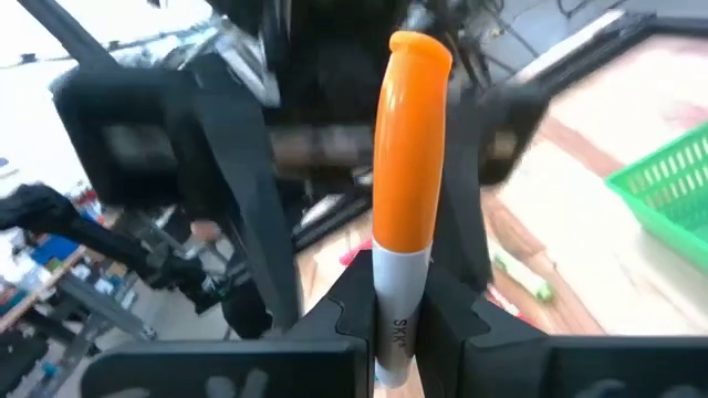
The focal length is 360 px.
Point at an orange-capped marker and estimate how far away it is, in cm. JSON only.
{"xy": [409, 144], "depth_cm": 6.1}
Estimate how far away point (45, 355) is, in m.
2.79
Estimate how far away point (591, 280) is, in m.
0.33
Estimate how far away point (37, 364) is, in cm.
270.2
